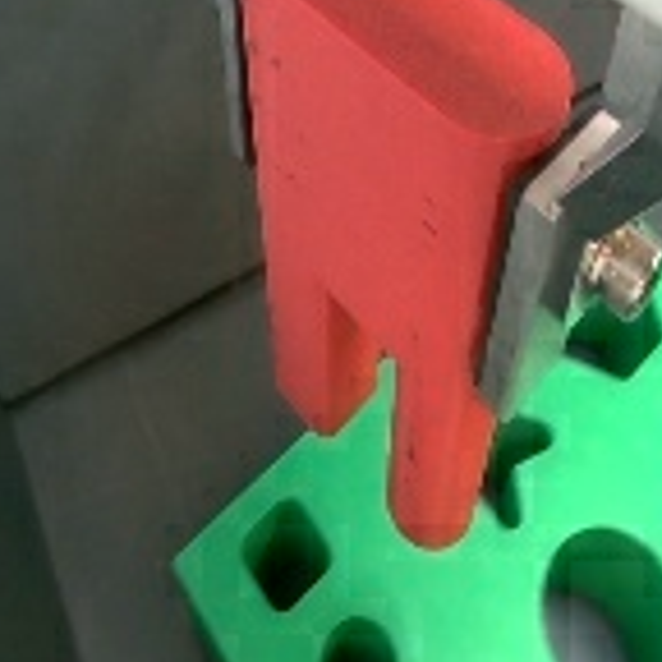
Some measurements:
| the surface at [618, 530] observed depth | 0.26 metres. |
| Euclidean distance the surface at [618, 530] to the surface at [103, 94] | 0.25 metres. |
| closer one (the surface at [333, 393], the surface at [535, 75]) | The surface at [535, 75]. |
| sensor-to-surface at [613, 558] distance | 0.27 metres. |
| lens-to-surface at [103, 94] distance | 0.32 metres. |
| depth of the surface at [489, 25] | 0.12 metres. |
